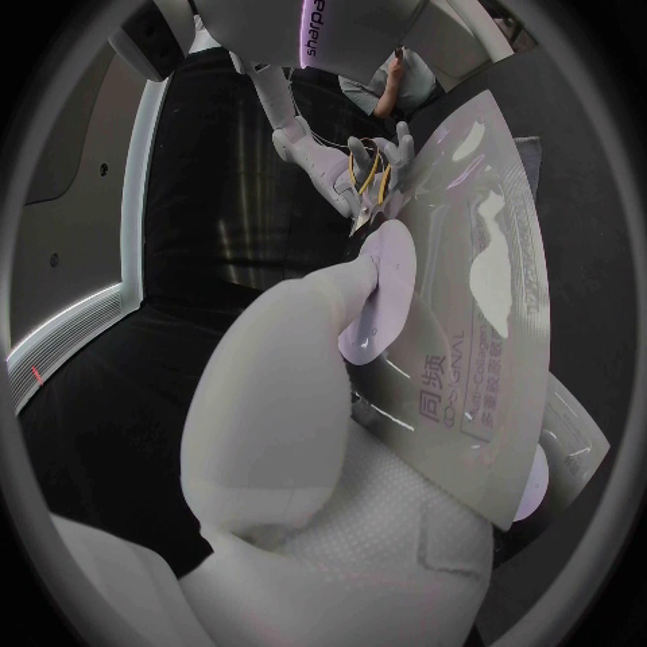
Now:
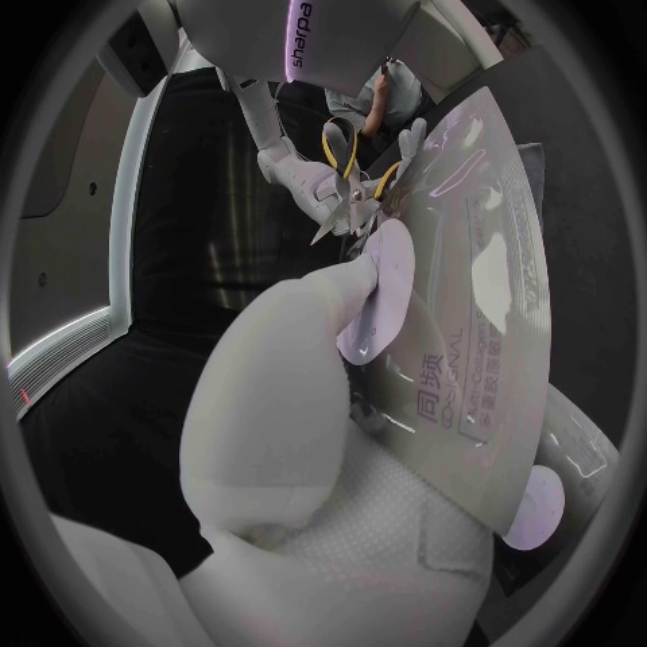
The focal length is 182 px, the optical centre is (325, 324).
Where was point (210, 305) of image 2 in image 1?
[220, 281]
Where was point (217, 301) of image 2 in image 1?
[227, 277]
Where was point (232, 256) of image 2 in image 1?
[242, 234]
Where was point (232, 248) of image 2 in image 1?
[242, 225]
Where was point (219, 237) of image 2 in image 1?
[228, 215]
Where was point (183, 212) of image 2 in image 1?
[194, 190]
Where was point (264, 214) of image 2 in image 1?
[275, 193]
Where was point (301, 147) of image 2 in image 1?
[314, 125]
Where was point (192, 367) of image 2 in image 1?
[202, 341]
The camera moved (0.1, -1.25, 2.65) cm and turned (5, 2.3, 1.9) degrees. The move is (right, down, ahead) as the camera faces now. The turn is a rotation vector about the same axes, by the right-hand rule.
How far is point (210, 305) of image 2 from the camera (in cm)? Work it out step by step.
Match in image 1: (220, 281)
Lens distortion: too large to triangulate
Estimated depth ~ 127.6 cm
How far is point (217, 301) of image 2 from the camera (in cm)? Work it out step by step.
Match in image 1: (227, 277)
Lens distortion: too large to triangulate
Estimated depth ~ 127.3 cm
